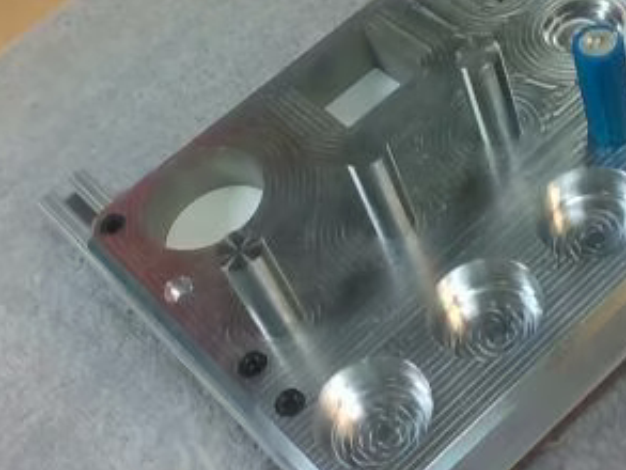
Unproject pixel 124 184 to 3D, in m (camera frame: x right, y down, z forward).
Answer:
(-0.082, -0.023, 0.589)

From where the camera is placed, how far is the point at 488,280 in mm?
437

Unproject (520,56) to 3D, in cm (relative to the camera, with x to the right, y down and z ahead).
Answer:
(7.9, -6.8, 49.1)

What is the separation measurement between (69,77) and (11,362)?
6.20 inches

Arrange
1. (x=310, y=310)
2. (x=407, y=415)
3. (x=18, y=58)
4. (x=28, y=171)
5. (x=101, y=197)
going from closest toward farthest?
(x=407, y=415), (x=310, y=310), (x=101, y=197), (x=28, y=171), (x=18, y=58)

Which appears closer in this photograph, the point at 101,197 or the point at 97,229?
the point at 97,229

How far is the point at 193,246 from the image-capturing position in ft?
1.608

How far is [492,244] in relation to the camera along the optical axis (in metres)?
0.445

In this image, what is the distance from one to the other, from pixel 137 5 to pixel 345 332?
283mm

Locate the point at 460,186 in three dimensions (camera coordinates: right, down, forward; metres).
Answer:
(0.052, -0.017, 0.463)

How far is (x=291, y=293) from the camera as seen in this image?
442mm

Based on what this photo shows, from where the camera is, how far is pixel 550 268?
0.433 m

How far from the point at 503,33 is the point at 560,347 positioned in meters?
0.144

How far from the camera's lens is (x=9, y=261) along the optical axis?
58.3 centimetres

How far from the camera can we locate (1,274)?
1.902 feet

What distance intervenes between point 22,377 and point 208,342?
0.388 ft

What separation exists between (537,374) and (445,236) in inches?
2.54

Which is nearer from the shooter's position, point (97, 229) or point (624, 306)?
point (624, 306)

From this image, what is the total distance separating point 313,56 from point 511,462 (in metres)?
0.186

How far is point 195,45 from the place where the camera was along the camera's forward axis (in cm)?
63.1

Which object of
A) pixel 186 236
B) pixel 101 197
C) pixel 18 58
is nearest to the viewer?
pixel 186 236

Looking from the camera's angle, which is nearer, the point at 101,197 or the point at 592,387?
the point at 592,387

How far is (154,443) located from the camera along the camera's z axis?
0.505 m
